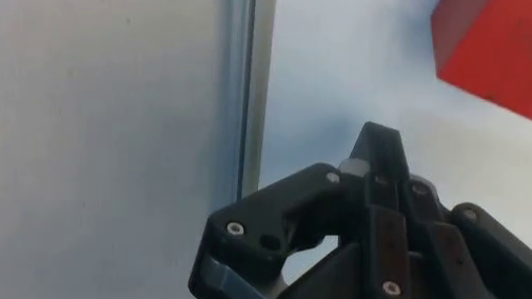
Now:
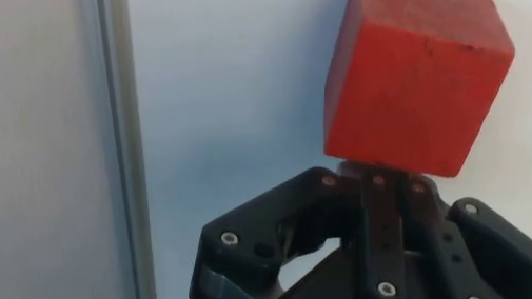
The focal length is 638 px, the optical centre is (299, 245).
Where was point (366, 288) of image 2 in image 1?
moved
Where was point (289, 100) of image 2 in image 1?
out of view
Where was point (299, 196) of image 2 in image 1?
moved
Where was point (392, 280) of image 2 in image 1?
moved
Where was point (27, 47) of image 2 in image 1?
out of view
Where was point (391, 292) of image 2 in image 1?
moved
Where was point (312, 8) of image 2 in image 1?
out of view
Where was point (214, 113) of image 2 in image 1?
out of view
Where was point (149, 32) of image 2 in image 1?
out of view
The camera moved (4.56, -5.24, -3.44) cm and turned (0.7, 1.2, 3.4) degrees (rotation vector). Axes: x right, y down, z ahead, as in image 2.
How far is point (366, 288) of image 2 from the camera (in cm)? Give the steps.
Match in image 1: it moved, so can't triangulate
Depth ≈ 13.7 cm
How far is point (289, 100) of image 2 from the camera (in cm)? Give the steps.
Match in image 1: out of view, so can't triangulate
Depth ≈ 26.6 cm
